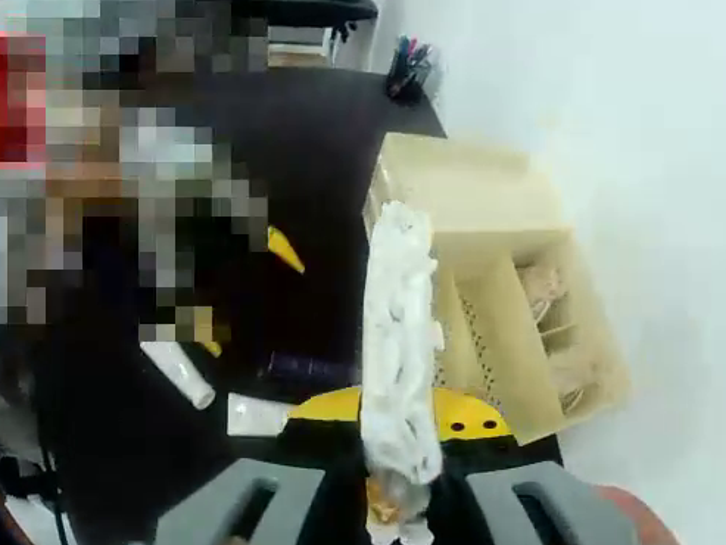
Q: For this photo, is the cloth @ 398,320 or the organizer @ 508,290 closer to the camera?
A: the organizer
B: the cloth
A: B: the cloth
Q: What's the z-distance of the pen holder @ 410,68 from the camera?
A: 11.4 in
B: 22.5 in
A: B: 22.5 in
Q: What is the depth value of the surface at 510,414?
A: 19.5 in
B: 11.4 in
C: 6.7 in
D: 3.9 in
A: B: 11.4 in
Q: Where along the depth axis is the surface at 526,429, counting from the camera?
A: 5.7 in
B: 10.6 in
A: B: 10.6 in
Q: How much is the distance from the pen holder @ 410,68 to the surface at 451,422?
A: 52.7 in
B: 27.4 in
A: B: 27.4 in
